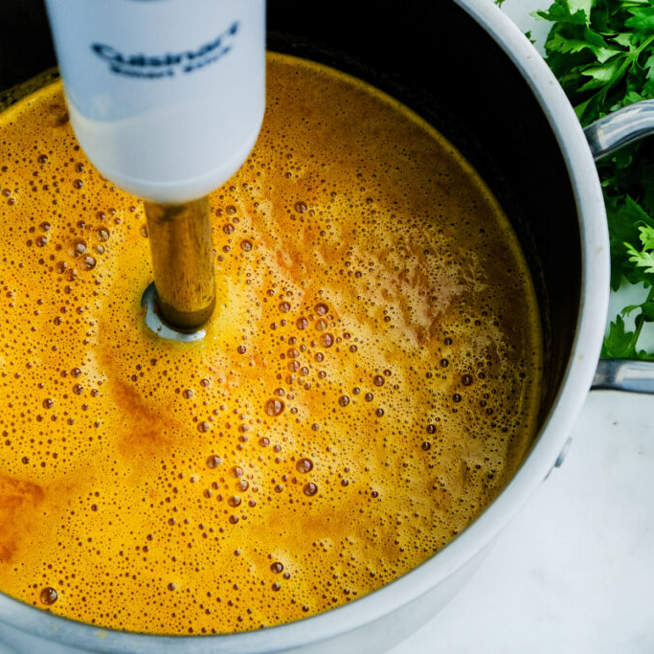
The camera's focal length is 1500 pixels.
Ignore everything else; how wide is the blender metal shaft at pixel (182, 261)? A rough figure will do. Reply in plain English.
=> Looks like 23 mm.
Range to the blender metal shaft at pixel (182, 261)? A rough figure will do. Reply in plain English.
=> About 573 mm from the camera.
